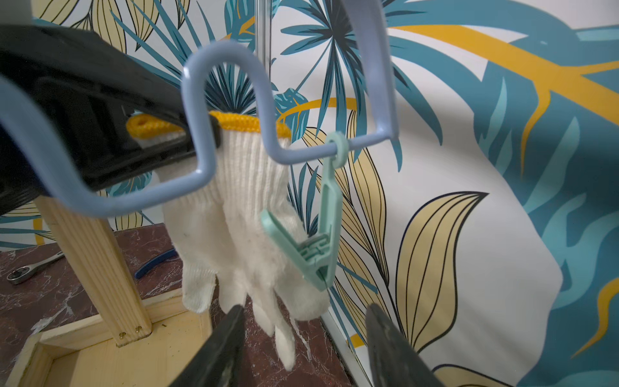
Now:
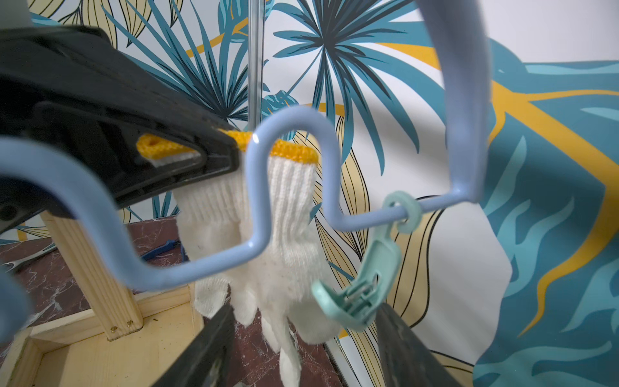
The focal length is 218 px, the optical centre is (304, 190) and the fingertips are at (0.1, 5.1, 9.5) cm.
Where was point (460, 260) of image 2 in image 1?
[495, 265]
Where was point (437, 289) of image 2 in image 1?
[466, 298]
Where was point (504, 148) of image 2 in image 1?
[550, 133]
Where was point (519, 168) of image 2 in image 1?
[571, 155]
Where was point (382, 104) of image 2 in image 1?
[398, 93]
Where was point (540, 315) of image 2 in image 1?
[602, 333]
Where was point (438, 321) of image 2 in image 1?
[464, 335]
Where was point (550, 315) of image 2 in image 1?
[614, 333]
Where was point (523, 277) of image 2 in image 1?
[578, 286]
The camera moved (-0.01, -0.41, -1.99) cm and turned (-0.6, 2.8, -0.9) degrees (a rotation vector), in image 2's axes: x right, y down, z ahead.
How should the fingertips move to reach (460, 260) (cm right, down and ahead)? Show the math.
Match in image 1: (495, 265)
Lens distortion: small
With the camera's turn undone = (495, 265) rotated by (0.6, -2.8, 0.9) degrees = (475, 262)
Parallax in x = 475 - 460 = 15 px
Pixels from centre = 475 - 304 = 171 px
Depth = (focal length · move right - pixels from centre · move ahead) / parallax = (218 · (-0.01) - 171 · (-1.99)) / 15 = (-2.18 - (-340.29)) / 15 = 338.11 / 15 = 22.5 cm
Right of the camera ≈ 16.2 cm
Down from the camera ≈ 6.7 cm
Offset = (right, down, depth) - fingertips = (16.2, 6.7, 22.5) - (0.1, 5.1, 9.5) = (16.1, 1.6, 13.0) cm
Between the fingers? no
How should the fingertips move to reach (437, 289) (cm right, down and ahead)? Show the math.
Match in image 1: (466, 298)
Lens distortion: small
With the camera's turn undone = (466, 298) rotated by (0.6, -2.8, 0.9) degrees = (448, 294)
Parallax in x = 448 - 437 = 11 px
Pixels from centre = 448 - 304 = 144 px
Depth = (focal length · move right - pixels from centre · move ahead) / parallax = (218 · (-0.01) - 144 · (-1.99)) / 11 = (-2.18 - (-286.56)) / 11 = 284.38 / 11 = 25.9 cm
Right of the camera ≈ 15.9 cm
Down from the camera ≈ 11.0 cm
Offset = (right, down, depth) - fingertips = (15.9, 11.0, 25.9) - (0.1, 5.1, 9.5) = (15.8, 5.9, 16.4) cm
Between the fingers? no
